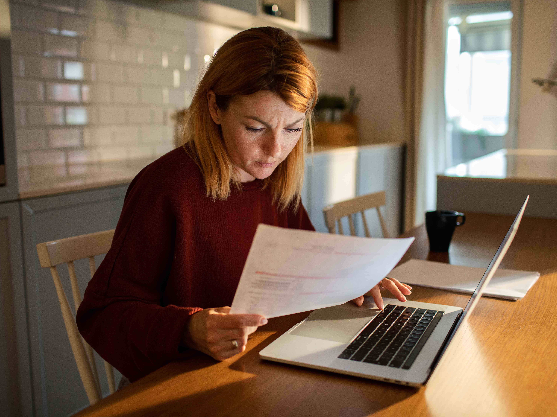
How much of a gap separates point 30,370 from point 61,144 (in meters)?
1.07

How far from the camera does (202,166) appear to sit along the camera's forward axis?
110 cm

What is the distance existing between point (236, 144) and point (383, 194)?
1.05 metres

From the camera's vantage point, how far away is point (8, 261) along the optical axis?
1.67 metres

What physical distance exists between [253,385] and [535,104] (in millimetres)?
4060

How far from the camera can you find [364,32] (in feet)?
15.2

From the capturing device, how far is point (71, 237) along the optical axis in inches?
46.1

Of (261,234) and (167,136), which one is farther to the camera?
(167,136)

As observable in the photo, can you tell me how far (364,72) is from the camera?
469 cm

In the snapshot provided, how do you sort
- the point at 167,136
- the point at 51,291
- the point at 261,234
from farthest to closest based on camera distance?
the point at 167,136 > the point at 51,291 > the point at 261,234

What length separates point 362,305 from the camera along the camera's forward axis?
101 cm

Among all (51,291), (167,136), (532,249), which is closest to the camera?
(532,249)

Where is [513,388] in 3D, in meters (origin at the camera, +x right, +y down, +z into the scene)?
(0.33, 0.25, 0.71)

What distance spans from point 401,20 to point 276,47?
150 inches

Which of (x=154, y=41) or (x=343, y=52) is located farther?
(x=343, y=52)

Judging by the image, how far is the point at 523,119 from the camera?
4107 millimetres

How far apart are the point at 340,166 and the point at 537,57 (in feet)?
6.16

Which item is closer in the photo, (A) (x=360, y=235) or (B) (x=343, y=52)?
(A) (x=360, y=235)

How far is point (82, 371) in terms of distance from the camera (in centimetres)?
106

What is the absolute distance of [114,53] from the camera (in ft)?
8.49

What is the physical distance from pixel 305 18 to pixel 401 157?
5.16ft

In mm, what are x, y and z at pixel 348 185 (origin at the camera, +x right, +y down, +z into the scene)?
(499, -162, 3688)

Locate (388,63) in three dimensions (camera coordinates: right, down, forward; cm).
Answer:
(97, -128, 456)
